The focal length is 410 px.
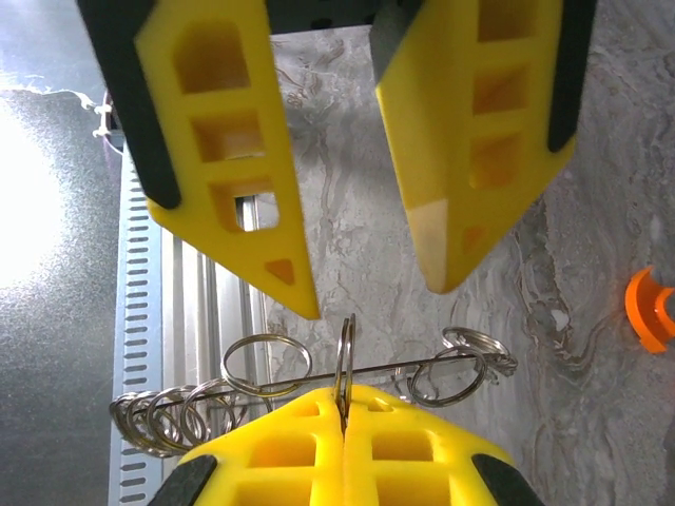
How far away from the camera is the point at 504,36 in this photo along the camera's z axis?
0.072 meters

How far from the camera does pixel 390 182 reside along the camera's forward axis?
448 millimetres

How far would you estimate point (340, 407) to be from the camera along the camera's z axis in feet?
0.267

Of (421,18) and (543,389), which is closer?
(421,18)

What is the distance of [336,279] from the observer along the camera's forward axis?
0.401 meters

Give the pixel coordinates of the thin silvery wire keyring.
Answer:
(346, 348)

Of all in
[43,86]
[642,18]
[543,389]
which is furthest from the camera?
[642,18]

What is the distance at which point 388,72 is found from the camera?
0.105 metres

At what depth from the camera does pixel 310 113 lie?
470 mm

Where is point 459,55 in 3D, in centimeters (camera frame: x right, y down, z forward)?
(2.0, -3.3, 6.7)

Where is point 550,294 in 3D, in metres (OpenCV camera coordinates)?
(0.218, 0.042, 0.422)

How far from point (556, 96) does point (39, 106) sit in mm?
519

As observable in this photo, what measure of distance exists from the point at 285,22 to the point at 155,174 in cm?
6.5

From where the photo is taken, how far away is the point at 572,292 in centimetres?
42.6

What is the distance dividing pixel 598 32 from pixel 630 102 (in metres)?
0.127

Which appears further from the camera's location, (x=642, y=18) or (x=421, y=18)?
(x=642, y=18)

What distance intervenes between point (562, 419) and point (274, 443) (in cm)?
39.4

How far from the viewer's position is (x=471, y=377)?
14.96 inches
